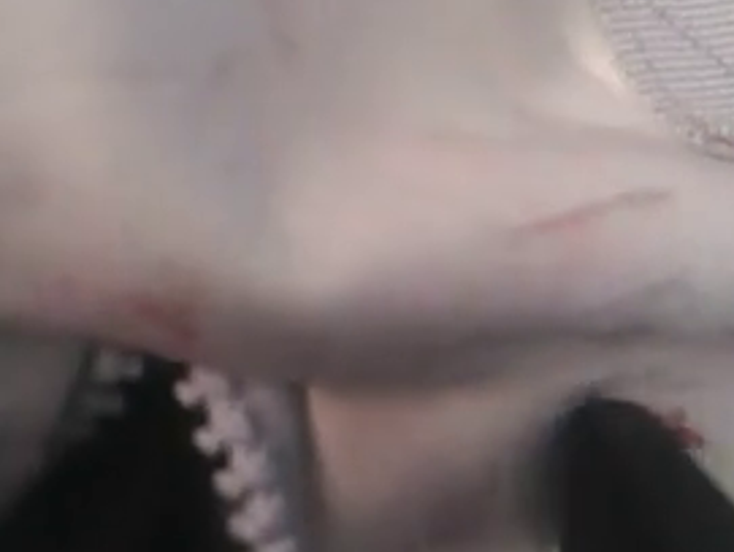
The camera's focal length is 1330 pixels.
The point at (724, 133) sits 4.7 in from the camera.
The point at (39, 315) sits 3.6 in from the camera.
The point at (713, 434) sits 5.0 in from the camera.
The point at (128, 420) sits 4.1 in from the camera.
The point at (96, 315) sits 3.6 in from the camera.
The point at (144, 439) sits 4.1 in from the camera.
